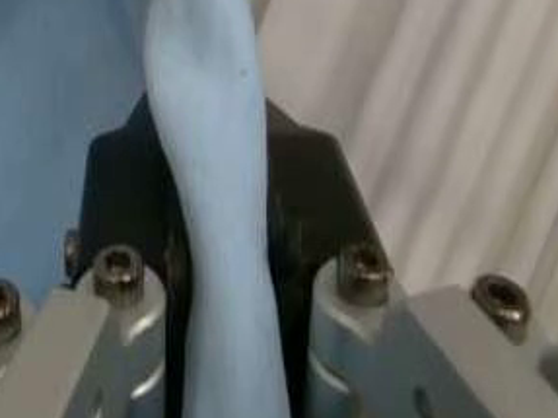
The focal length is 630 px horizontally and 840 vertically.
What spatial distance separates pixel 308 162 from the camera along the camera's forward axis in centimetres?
12.1

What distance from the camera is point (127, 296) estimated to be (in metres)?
0.092

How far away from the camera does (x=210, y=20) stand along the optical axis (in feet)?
0.362

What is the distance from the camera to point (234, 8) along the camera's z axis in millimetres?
112
